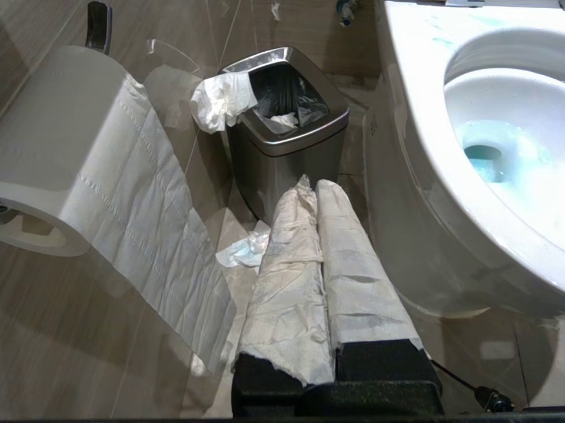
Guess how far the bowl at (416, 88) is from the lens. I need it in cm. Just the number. 49.7
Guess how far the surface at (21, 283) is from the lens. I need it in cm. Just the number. 27.9
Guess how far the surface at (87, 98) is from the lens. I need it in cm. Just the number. 20.7
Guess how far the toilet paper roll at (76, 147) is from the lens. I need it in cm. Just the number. 19.8
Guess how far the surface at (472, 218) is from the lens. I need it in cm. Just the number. 39.3
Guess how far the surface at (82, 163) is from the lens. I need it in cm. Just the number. 19.7
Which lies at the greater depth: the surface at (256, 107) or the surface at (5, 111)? surface at (256, 107)
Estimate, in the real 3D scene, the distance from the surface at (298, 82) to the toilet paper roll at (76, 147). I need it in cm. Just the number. 58.4
